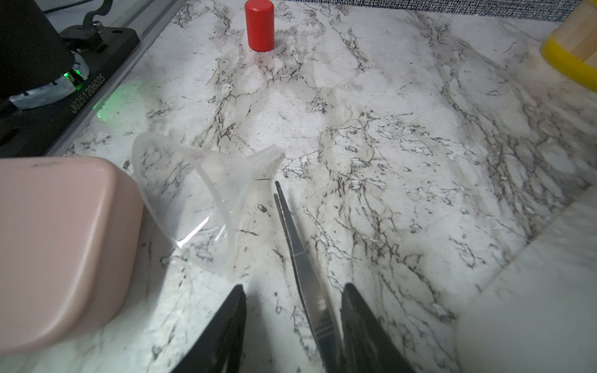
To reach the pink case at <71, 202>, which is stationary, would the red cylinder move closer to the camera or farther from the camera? closer
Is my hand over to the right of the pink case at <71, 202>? yep
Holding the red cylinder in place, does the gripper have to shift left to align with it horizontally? yep
